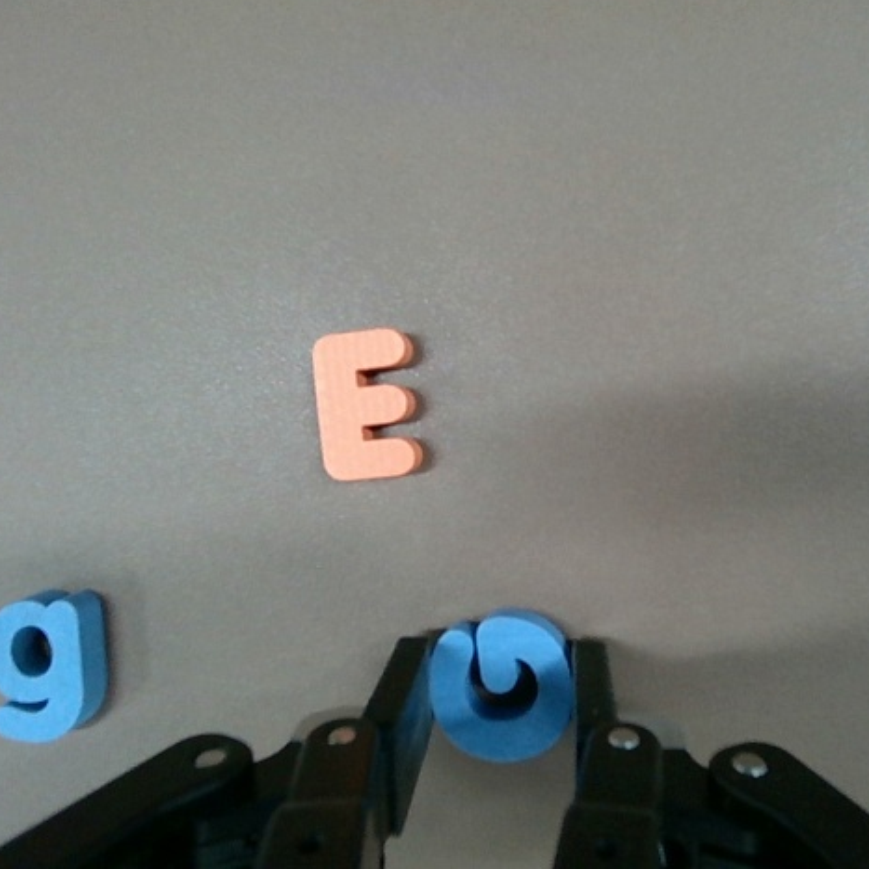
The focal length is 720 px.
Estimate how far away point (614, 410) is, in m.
0.156
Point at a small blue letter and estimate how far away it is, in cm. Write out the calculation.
Position in the image: (45, 641)
Opposite edges: (41, 593), (52, 739)
Apparent span = sqrt((52 - 41)**2 + (739 - 593)**2) = 146 px
Real span ~ 3.3 cm
Depth = focal length * real span / apparent span = 720 * 3.3 / 146 = 16.3 cm
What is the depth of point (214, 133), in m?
0.162
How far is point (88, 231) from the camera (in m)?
0.165
